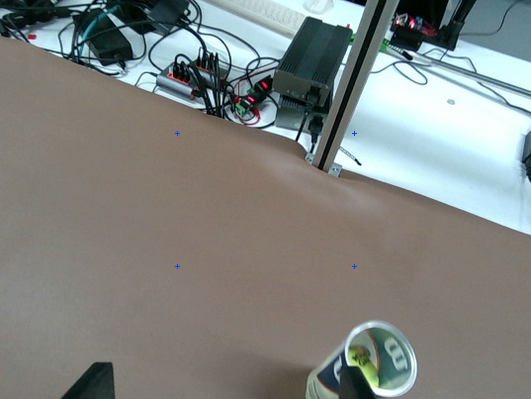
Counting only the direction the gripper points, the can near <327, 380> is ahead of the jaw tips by 28 centimetres.
